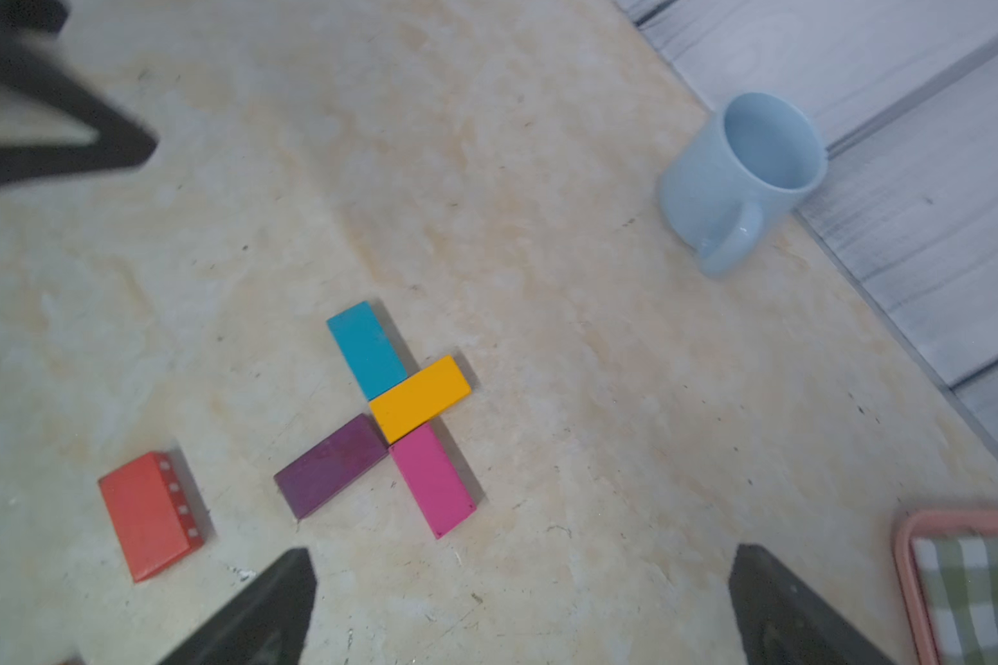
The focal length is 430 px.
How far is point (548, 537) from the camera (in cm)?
27.7
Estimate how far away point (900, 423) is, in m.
0.357
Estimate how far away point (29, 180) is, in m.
0.125
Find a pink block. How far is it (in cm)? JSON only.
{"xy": [422, 459], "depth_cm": 26.6}
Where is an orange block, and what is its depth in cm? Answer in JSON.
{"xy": [439, 385], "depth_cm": 28.2}
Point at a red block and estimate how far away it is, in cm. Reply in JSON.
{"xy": [143, 491], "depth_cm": 23.5}
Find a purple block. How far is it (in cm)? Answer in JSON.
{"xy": [349, 452], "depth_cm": 26.1}
